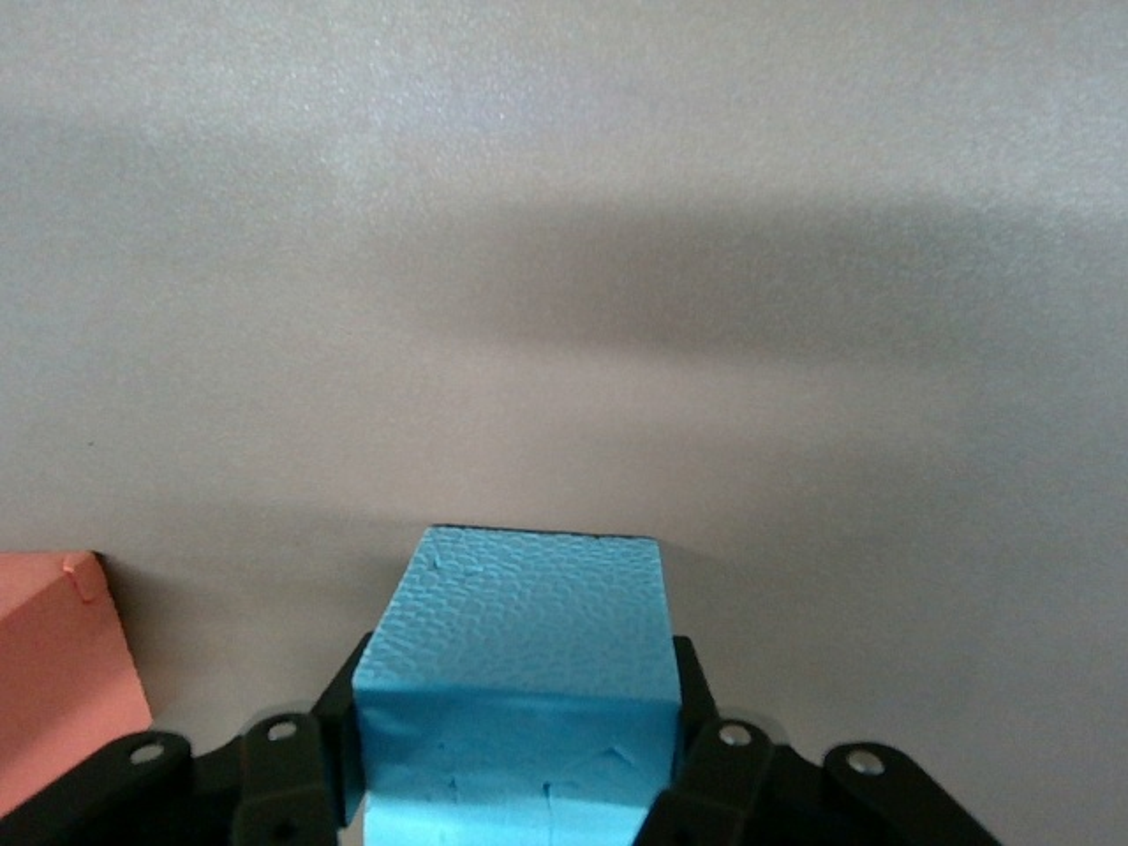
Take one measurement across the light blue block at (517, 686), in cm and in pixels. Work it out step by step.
Actual size ≈ 6.0 cm
Edge pixels: (355, 686), (677, 686)
Size in pixels = 677 − 355 = 322 px
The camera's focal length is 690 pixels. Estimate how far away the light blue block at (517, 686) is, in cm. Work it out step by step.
Depth = focal length × actual size ÷ size in pixels = 690 × 6.0 ÷ 322 = 12.9 cm
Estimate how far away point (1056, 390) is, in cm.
15.7
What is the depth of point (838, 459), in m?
0.164
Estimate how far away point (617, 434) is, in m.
0.164
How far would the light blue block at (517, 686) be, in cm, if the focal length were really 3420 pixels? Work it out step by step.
Depth = focal length × actual size ÷ size in pixels = 3420 × 6.0 ÷ 322 = 63.7 cm
